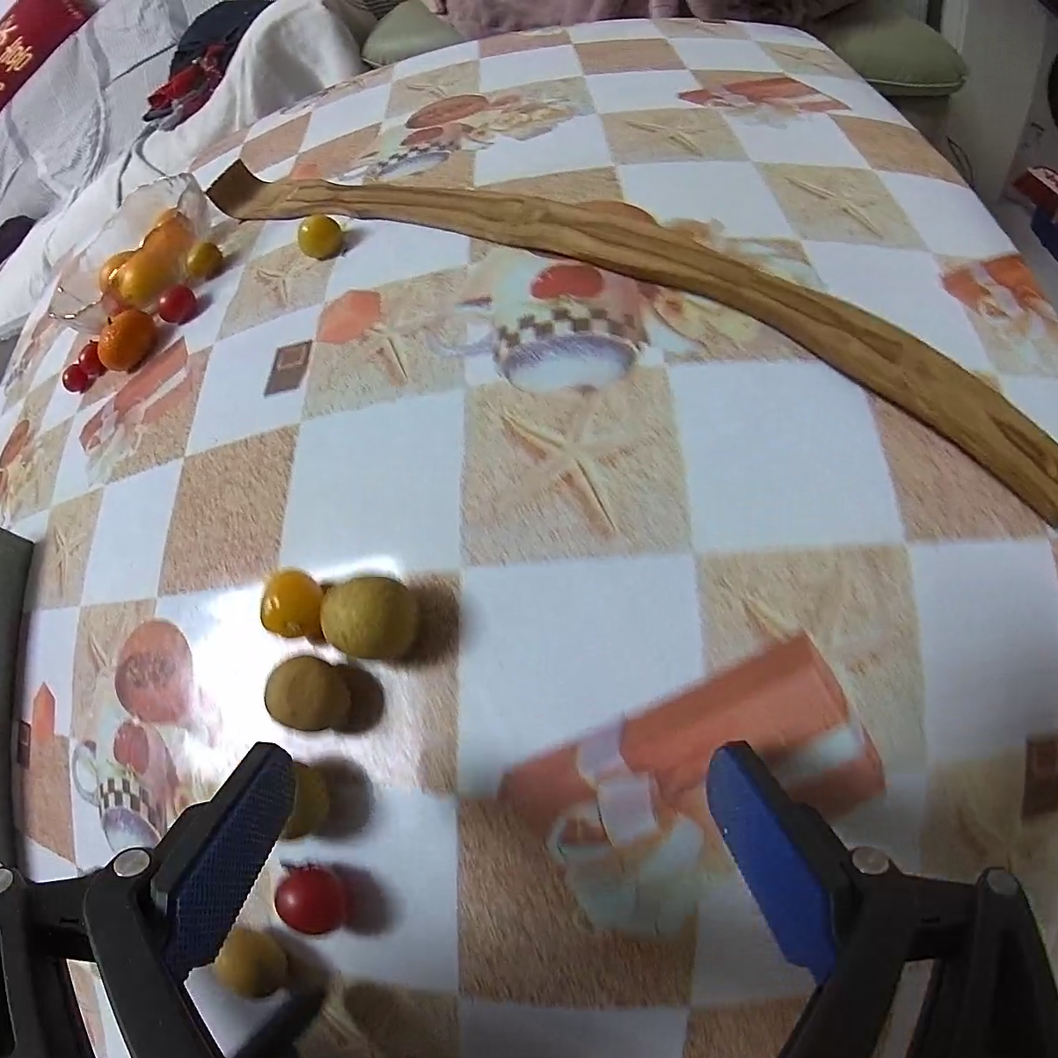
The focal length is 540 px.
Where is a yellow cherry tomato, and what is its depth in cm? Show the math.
Location: (289, 613)
Endpoints: (289, 638), (293, 569)
Apparent size = sqrt((293 - 289)^2 + (638 - 569)^2) = 69 px
Real size ≈ 2.0 cm
Distance from the camera = focal length * real size / apparent size = 540 * 2.0 / 69 = 15.7 cm
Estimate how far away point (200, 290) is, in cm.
23.9
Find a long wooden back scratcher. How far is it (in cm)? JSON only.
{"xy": [871, 351], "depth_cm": 12.6}
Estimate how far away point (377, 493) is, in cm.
16.9
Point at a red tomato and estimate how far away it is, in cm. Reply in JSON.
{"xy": [177, 307], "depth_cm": 22.4}
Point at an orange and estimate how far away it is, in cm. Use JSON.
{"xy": [127, 339], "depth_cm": 21.8}
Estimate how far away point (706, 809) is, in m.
0.124
